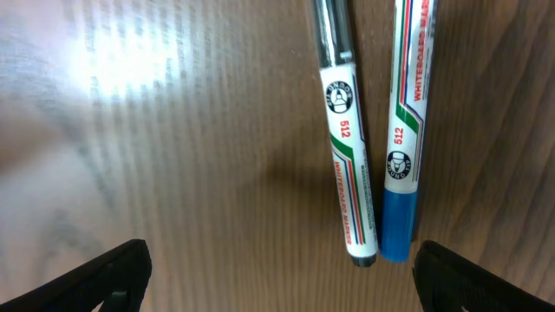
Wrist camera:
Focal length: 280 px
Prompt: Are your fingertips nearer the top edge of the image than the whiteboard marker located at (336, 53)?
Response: no

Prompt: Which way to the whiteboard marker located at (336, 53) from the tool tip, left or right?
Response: right

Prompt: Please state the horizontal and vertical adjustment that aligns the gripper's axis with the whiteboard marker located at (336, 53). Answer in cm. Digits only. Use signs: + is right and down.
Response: [2.3, -6.0]

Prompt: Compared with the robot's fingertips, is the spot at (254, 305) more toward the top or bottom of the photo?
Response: bottom

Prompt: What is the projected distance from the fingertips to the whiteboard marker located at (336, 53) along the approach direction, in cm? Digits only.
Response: 4.8

